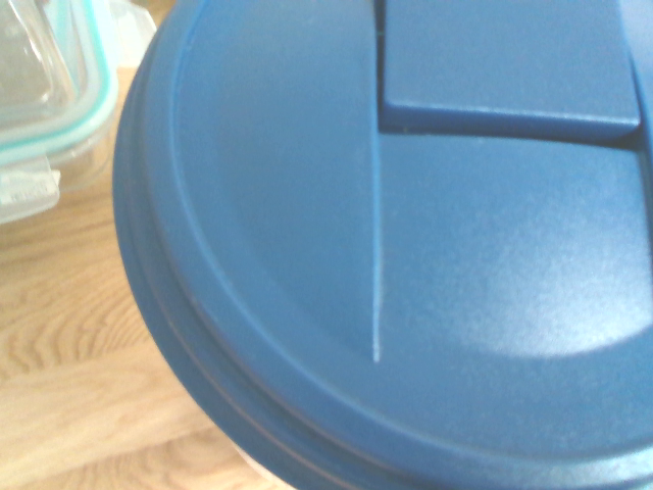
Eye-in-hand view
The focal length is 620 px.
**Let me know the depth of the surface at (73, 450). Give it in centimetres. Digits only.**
28.9

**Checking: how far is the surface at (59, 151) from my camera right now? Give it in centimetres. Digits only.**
29.2

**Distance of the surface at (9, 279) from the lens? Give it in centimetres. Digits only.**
32.3

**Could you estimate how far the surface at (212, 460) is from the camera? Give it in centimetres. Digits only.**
29.3

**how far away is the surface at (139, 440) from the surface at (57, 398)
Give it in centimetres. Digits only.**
4.5

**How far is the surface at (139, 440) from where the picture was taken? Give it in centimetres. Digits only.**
29.4

